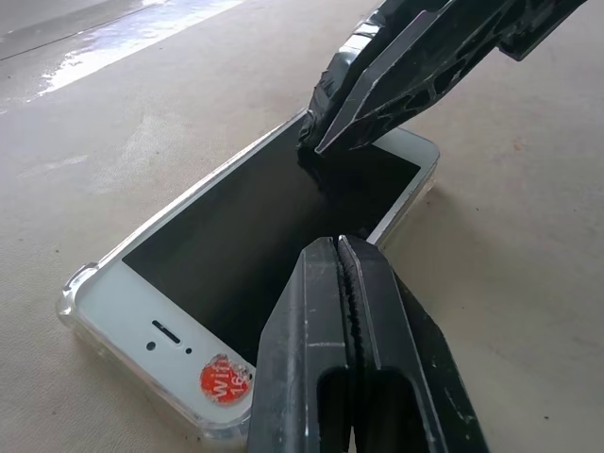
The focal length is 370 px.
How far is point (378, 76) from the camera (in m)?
0.109
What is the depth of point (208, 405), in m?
0.081
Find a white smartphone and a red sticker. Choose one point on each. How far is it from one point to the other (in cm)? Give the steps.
White smartphone: pixel (181, 299), depth ≈ 9.6 cm
Red sticker: pixel (225, 377), depth ≈ 8.4 cm
Gap across the image ≈ 2.1 cm
Depth gap = 9.6 - 8.4 = 1.2 cm
Straight-line distance = sqrt(gap across the image^2 + depth gap^2) = sqrt(2.1^2 + 1.2^2) = 2.4 cm
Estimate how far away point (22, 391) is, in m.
0.086
